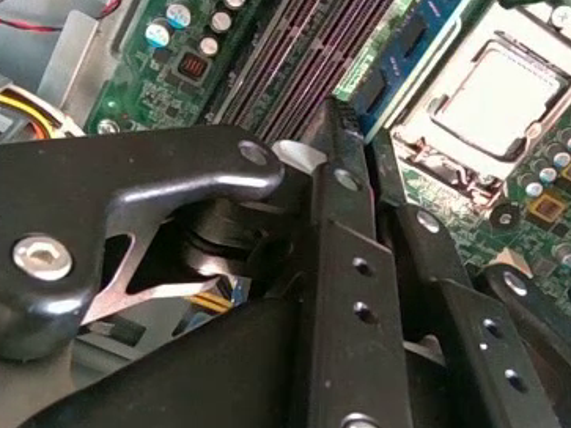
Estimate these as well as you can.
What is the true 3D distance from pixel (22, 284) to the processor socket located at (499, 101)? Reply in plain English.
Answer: The 3D distance between pixel (22, 284) and the processor socket located at (499, 101) comes to 179 mm.
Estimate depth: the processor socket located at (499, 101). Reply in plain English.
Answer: The distance from the camera to the processor socket located at (499, 101) is 210 mm.
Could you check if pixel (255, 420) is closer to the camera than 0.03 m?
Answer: nope
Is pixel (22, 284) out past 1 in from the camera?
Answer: yep
